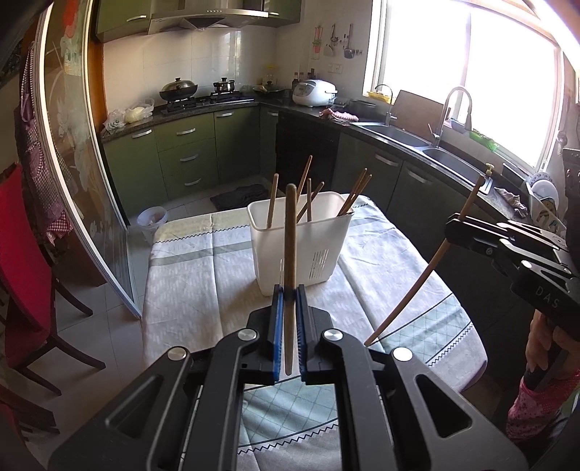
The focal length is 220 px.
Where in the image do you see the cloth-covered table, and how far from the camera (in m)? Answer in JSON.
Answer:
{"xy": [189, 290], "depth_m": 0.373}

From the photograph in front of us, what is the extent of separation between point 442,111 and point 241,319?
1.48 metres

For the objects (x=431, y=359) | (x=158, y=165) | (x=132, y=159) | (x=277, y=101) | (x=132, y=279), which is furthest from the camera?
(x=277, y=101)

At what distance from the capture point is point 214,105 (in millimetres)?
1401

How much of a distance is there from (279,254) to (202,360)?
0.784 ft

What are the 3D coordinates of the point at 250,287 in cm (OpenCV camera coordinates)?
(-6.8, 8.9, 39.0)

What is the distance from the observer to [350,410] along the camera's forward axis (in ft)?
0.14

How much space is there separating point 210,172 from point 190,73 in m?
1.01

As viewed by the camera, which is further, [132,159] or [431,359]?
[132,159]

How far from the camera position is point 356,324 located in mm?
342

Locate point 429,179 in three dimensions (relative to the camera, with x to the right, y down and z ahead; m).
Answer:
(0.592, -0.244, 0.776)

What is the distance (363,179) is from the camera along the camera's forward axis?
28.8cm

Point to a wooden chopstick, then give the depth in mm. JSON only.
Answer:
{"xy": [290, 275], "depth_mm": 123}

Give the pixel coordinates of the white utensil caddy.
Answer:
[300,240]

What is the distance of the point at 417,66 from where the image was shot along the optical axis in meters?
1.01

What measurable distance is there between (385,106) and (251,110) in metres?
1.04

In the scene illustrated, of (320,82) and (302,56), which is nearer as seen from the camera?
(320,82)

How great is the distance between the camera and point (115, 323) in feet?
3.02

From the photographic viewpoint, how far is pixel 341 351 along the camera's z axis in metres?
0.07

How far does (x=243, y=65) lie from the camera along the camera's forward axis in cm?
170.0
